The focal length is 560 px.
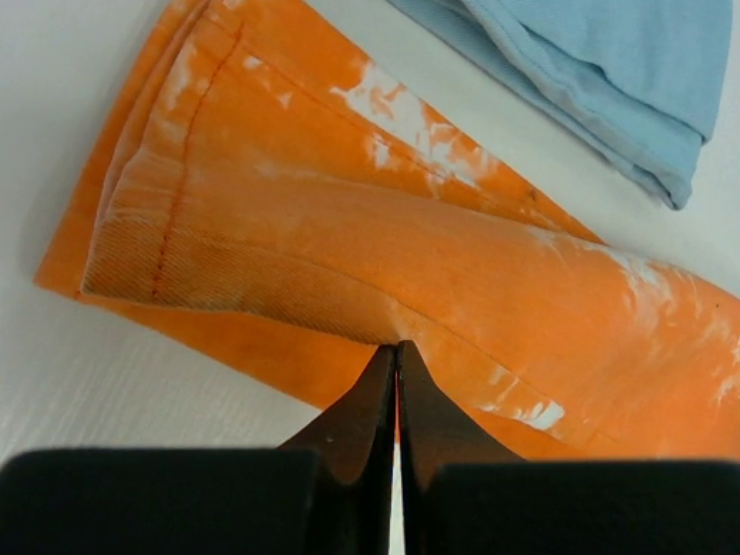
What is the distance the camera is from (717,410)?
40.1 centimetres

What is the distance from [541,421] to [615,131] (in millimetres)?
166

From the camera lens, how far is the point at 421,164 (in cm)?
26.1

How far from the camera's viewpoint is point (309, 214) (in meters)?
0.200

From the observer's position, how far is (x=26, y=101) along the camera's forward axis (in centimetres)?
18.4

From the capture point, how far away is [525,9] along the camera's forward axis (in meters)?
0.264

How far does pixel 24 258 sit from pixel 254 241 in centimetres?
7.3

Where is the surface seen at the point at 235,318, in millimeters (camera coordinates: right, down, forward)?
(-51, 15, 215)

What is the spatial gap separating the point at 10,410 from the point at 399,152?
0.583 ft

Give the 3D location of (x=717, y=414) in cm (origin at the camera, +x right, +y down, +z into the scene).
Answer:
(26.2, 10.3, 40.3)

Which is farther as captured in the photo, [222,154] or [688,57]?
[688,57]

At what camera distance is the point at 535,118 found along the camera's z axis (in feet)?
1.017

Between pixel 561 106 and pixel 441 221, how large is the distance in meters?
0.120

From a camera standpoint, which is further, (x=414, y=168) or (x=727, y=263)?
(x=727, y=263)

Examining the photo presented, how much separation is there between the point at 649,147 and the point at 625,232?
2.35 inches

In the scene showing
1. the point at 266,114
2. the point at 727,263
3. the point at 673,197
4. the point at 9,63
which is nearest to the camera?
the point at 9,63

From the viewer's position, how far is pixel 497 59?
0.278 metres

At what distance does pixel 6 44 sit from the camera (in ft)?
0.594

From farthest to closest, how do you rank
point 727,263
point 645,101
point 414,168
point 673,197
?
point 727,263 > point 673,197 > point 645,101 > point 414,168

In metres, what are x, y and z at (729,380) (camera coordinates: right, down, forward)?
(0.264, 0.076, 0.394)

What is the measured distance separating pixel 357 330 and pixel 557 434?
0.158m

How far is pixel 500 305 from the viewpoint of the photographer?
235 mm
